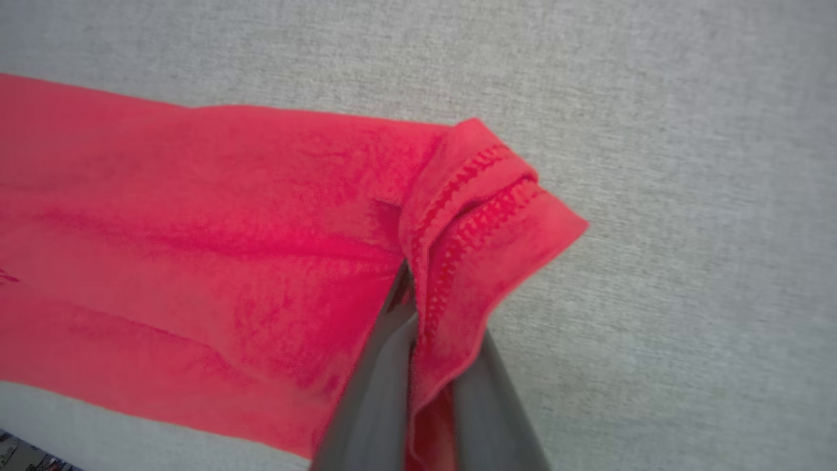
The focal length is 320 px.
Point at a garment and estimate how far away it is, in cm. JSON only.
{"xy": [195, 215], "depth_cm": 12.6}
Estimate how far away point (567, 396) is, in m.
0.115
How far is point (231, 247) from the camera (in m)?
0.127
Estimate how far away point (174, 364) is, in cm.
13.6
